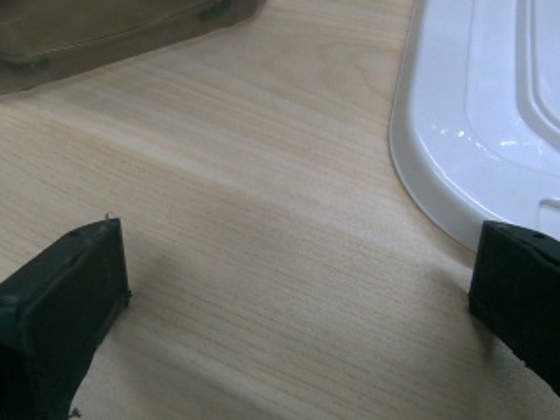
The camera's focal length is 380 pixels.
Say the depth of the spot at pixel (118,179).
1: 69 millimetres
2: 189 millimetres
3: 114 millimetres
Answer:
3: 114 millimetres
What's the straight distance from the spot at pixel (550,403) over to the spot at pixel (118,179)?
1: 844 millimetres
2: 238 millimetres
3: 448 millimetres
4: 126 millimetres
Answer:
4: 126 millimetres
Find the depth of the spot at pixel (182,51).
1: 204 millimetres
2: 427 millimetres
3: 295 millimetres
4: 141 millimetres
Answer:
4: 141 millimetres
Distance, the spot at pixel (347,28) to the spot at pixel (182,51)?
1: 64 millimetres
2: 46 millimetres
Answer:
1: 64 millimetres
